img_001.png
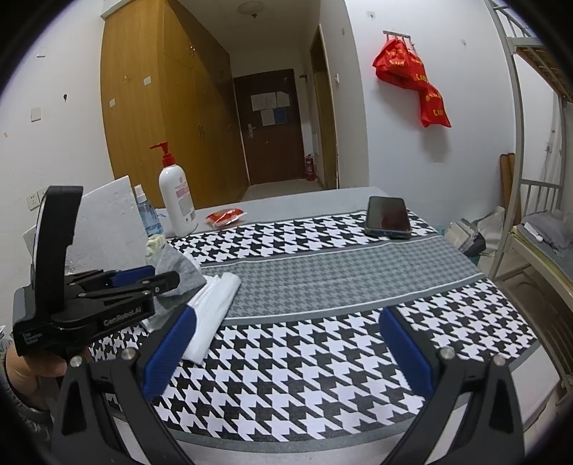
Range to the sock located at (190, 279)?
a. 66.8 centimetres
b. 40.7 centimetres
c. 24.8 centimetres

c.

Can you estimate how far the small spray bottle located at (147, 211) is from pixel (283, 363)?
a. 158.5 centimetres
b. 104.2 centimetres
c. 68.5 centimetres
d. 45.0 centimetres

d.

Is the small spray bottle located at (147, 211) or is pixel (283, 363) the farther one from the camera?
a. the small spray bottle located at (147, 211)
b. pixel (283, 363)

a.

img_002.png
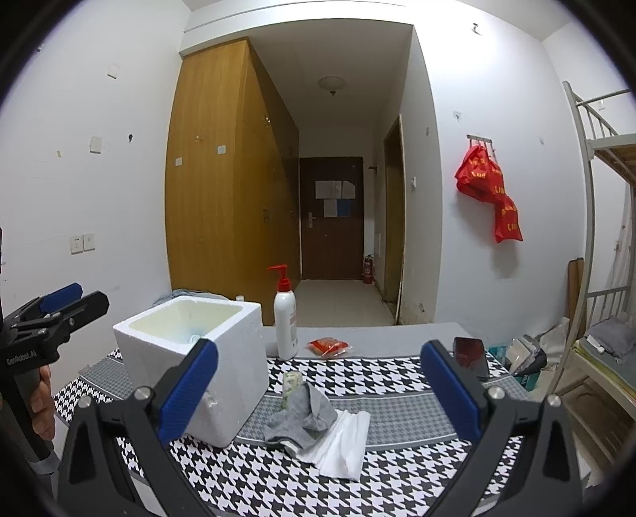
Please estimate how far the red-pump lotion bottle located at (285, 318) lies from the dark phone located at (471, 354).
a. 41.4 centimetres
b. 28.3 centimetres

a.

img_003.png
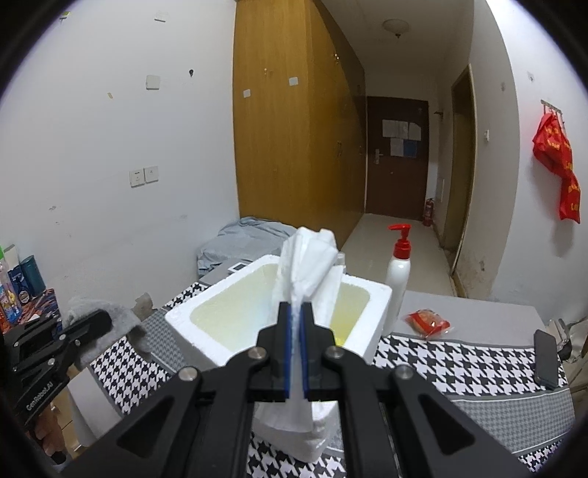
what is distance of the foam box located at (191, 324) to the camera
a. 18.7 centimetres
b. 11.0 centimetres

a.

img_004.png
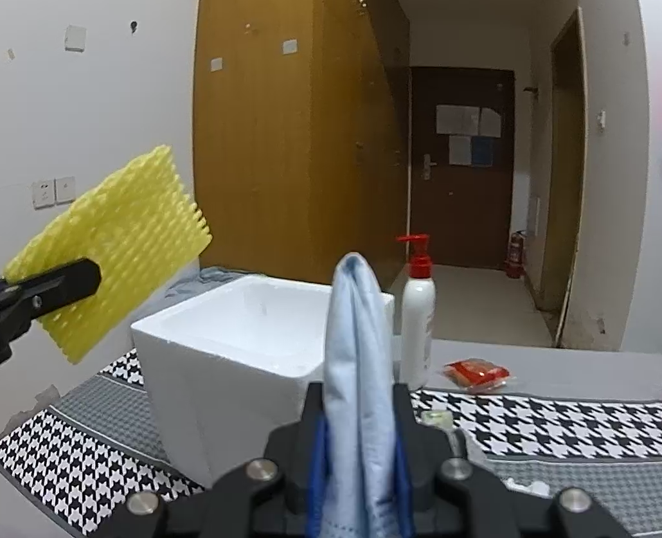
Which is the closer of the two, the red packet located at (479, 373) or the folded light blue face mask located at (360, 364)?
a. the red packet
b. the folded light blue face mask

b.

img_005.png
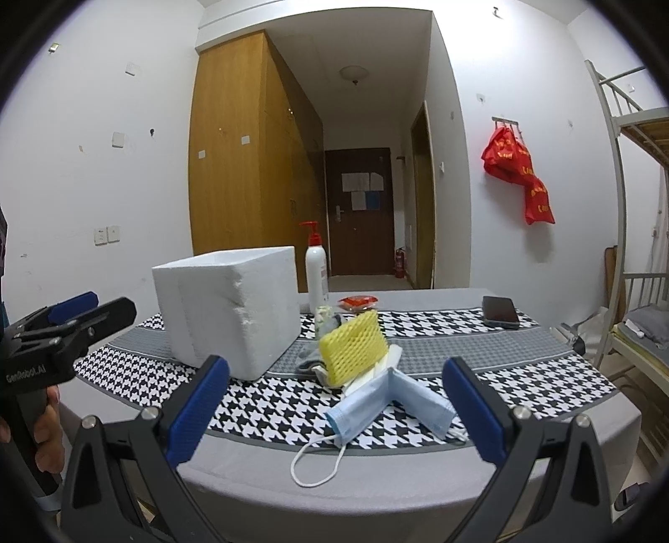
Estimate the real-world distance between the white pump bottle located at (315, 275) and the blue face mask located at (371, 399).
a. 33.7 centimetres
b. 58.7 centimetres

a.

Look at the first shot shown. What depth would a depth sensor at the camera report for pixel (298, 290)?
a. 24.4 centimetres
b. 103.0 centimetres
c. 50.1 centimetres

a.

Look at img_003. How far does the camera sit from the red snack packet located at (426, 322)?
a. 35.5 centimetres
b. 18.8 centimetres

a.

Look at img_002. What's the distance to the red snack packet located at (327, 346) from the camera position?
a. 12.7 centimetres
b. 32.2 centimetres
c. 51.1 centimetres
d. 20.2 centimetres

c.

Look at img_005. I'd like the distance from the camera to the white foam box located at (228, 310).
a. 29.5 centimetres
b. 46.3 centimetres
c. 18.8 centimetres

a.

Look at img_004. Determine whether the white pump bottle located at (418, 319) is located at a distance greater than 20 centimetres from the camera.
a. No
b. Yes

b.

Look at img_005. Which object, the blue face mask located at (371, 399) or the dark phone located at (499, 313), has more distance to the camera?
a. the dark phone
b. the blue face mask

a.

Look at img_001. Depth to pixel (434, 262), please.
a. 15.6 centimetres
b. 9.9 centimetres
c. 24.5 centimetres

c.

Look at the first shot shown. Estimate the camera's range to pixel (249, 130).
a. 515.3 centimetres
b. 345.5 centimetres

b.

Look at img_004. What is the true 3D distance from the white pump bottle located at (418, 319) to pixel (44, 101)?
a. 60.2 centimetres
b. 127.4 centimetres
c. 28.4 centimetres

b.

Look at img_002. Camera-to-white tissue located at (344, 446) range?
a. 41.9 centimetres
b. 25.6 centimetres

b.

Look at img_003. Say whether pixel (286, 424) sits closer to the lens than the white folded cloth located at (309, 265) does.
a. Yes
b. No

a.

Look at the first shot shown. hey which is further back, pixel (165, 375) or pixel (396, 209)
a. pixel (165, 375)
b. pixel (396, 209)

b.

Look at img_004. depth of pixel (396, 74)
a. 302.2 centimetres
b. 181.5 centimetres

a.

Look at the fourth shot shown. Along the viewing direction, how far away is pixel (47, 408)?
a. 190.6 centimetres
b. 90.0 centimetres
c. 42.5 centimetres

c.

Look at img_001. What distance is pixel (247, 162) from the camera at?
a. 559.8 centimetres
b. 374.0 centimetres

b.

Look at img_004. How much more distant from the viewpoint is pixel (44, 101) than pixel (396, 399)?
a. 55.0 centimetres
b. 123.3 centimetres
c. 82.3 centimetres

c.

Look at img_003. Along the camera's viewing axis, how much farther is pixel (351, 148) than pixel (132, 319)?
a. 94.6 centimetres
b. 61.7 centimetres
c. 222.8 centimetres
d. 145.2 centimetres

c.

